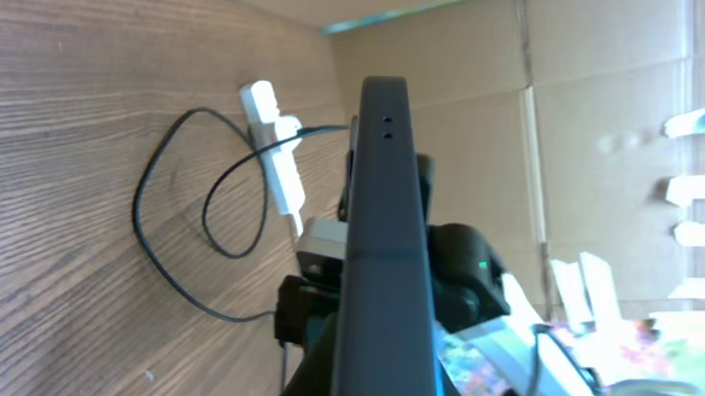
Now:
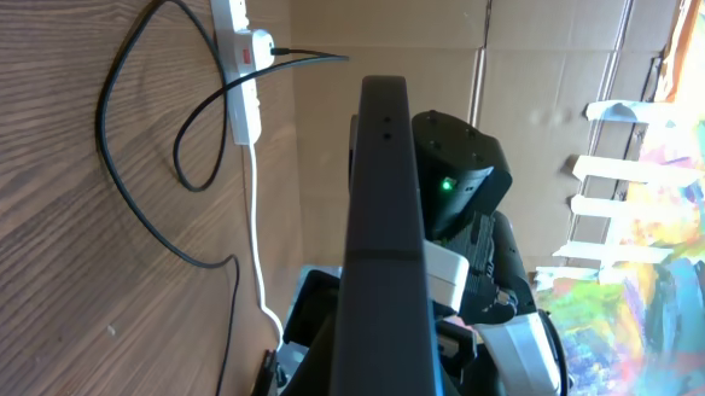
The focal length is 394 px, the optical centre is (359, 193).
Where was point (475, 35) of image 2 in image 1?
[515, 77]
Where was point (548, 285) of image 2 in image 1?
[676, 335]
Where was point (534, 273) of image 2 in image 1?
[649, 321]
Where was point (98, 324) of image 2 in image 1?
[136, 368]
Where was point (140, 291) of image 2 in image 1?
[178, 343]
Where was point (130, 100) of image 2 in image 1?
[164, 191]
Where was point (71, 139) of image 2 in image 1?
[111, 225]
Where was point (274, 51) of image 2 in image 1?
[300, 131]
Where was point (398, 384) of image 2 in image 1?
on the gripper
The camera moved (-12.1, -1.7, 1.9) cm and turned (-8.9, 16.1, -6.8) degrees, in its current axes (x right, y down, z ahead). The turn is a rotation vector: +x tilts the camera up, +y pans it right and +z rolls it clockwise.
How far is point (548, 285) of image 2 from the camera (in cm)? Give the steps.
Same point in image 1: (676, 335)
Lens distortion: small
Without the rotation = (676, 335) rotated by (8.9, -16.1, 6.8) degrees = (504, 277)
Disparity in x = 504 − 548 = -44 px
Pixels from centre = 504 − 359 = 145 px
Depth = (focal length × move right − pixels from centre × move ahead) / disparity = (394 × (-12.1) − 145 × 1.9) / (-44) = (-4767.4 − 275.5) / (-44) = -5042.9 / (-44) = 114.6 cm
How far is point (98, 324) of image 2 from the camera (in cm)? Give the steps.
Same point in image 1: (136, 368)
Lens distortion: small
Without the rotation = (136, 368) rotated by (8.9, -16.1, 6.8) degrees = (-44, 292)
Disparity in x = -44 − 98 = -142 px
Pixels from centre = -44 − 359 = -403 px
Depth = (focal length × move right − pixels from centre × move ahead) / disparity = (394 × (-12.1) − (-403) × 1.9) / (-142) = (-4767.4 − (-765.7)) / (-142) = -4001.7 / (-142) = 28.2 cm
